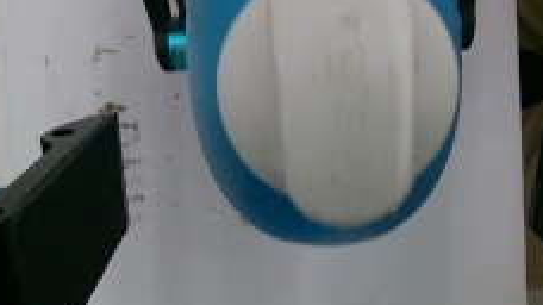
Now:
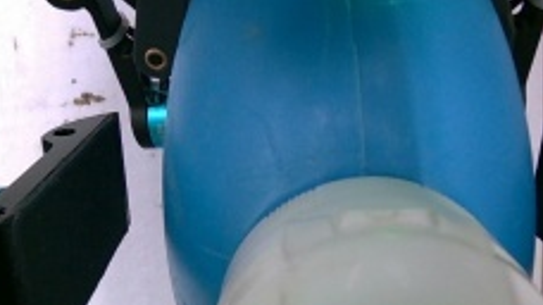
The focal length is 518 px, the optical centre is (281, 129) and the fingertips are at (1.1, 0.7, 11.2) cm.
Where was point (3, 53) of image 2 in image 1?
[35, 69]
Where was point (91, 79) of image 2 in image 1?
[114, 90]
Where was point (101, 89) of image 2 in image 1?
[123, 99]
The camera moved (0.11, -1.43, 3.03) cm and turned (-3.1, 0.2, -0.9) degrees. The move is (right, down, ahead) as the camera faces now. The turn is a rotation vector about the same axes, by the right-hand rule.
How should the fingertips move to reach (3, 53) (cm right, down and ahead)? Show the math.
Same point in image 1: (35, 69)
Lens distortion: small
Corrected for the turn = (35, 69) rotated by (3.1, -0.2, 0.9) degrees = (32, 36)
Parallax in x = 32 - 3 = 29 px
Pixels from centre = 32 - 281 = -249 px
Depth = (focal length * move right - pixels from centre * move ahead) / parallax = (518 * 0.11 - (-249) * 3.03) / 29 = (56.98 - (-754.47)) / 29 = 811.45 / 29 = 28.0 cm
Right of the camera ≈ -15.2 cm
Down from the camera ≈ -4.2 cm
From the fingertips = (right, down, depth) - fingertips = (-15.2, -4.2, 28.0) - (1.1, 0.7, 11.2) = (-16.3, -4.9, 16.8) cm
If I closed now, would that point be between the fingertips? no
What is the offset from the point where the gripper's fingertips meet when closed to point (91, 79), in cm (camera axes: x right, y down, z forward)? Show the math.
Same point in image 1: (114, 90)
Lens distortion: small
Corrected for the turn = (114, 90) rotated by (3.1, -0.2, 0.9) degrees = (112, 59)
Parallax in x = 112 - 91 = 21 px
Pixels from centre = 112 - 281 = -169 px
Depth = (focal length * move right - pixels from centre * move ahead) / parallax = (518 * 0.11 - (-169) * 3.03) / 21 = (56.98 - (-512.07)) / 21 = 569.05 / 21 = 27.1 cm
Right of the camera = (x - centre x) * depth / focal length = (91 - 281) * 27.1 / 518 = -9.9 cm
Down from the camera = (y - centre y) * depth / focal length = (79 - 129) * 27.1 / 518 = -2.6 cm
From the fingertips = (right, down, depth) - fingertips = (-9.9, -2.6, 27.1) - (1.1, 0.7, 11.2) = (-11.0, -3.3, 15.9) cm
If I closed now, would that point be between the fingertips? no
